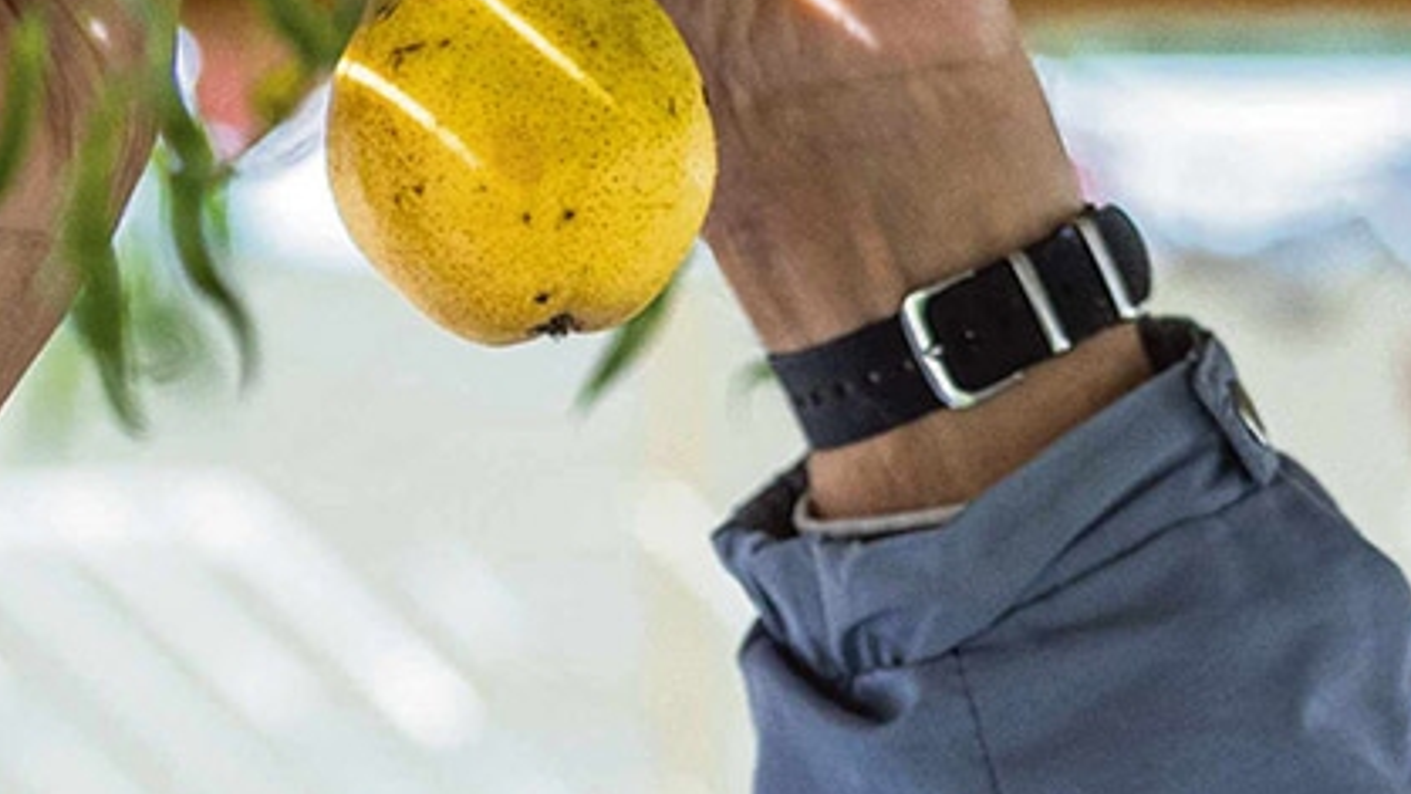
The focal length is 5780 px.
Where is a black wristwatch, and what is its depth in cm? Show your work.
Pixel: (970, 332)
Edge pixels: (801, 413), (1149, 248)
Size in pixels = √((1149 − 801)² + (413 − 248)²) = 385 px
Actual size ≈ 7.3 cm
Depth = focal length × actual size ÷ size in pixels = 5780 × 7.3 ÷ 385 = 109.6 cm
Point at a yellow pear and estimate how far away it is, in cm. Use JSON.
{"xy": [521, 96], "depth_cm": 96.6}
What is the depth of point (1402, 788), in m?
1.09
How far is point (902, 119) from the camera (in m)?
1.11
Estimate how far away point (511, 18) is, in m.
0.97
